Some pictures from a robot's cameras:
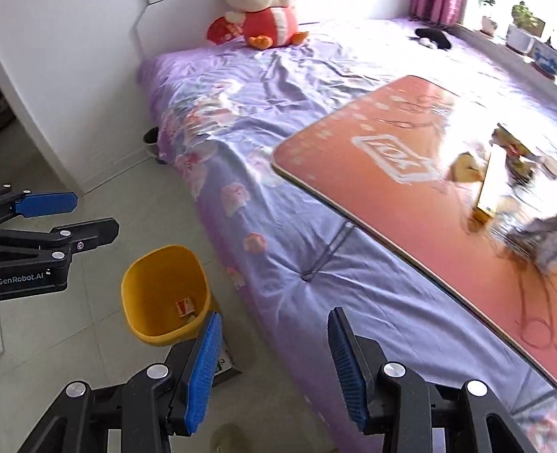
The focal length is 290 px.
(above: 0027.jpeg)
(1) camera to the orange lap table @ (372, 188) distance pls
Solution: Maybe 25.6 cm.
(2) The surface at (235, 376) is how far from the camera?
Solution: 80.8 cm or so.
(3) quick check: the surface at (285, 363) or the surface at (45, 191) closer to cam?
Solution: Pretty sure it's the surface at (285, 363).
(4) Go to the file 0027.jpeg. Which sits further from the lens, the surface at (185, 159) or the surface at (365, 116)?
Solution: I'd go with the surface at (185, 159).
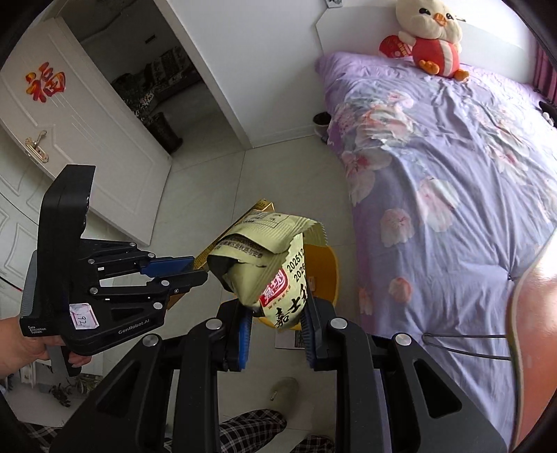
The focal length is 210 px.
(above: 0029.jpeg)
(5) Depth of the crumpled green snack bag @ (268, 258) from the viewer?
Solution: The crumpled green snack bag @ (268, 258) sits about 7.8 cm away.
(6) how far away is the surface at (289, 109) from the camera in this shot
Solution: Depth: 113.9 cm.
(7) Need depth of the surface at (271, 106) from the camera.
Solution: The surface at (271, 106) sits about 112.1 cm away.
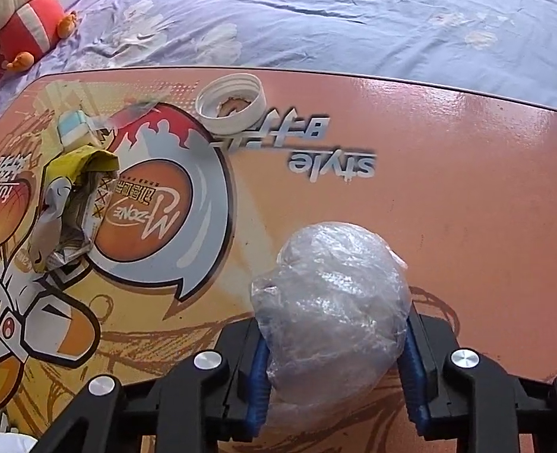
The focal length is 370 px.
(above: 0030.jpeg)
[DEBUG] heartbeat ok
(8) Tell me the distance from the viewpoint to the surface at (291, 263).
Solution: Estimated at 10.1 cm.
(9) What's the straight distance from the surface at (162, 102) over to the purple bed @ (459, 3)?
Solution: Approximately 72.5 cm.
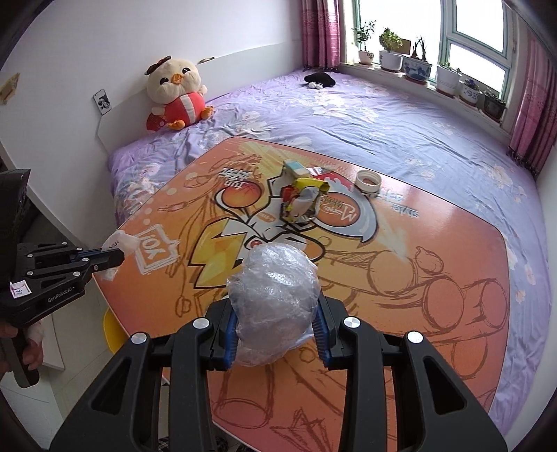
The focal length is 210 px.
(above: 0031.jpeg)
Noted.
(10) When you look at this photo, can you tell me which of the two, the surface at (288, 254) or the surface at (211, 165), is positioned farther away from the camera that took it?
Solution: I'd go with the surface at (211, 165).
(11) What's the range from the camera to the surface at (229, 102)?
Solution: It's roughly 116.0 cm from the lens.
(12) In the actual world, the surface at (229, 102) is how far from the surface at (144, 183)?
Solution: Just about 78.0 cm.
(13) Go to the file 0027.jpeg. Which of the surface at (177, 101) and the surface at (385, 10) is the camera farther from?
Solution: The surface at (385, 10) is deeper.
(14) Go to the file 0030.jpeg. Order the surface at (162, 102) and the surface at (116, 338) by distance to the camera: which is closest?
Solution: The closer one is the surface at (116, 338).
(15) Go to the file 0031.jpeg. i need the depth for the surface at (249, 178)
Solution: It's 32.2 cm away.
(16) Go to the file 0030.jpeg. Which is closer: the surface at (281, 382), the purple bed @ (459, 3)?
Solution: The surface at (281, 382), I think.
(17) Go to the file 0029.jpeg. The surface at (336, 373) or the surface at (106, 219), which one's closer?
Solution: the surface at (336, 373)
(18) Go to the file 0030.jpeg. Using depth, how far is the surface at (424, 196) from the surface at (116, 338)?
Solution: Approximately 14.8 cm.
